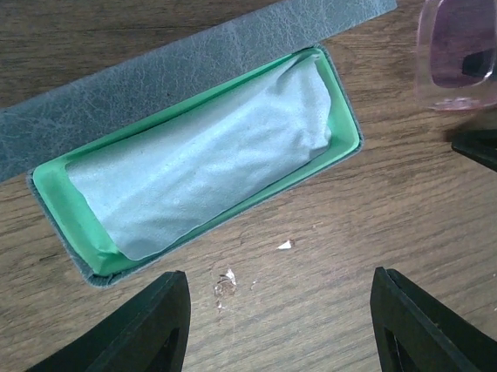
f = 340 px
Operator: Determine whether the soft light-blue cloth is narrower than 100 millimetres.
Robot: yes
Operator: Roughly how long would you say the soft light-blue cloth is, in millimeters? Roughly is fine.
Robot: roughly 134 millimetres
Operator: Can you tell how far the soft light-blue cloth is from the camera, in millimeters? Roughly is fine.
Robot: roughly 177 millimetres
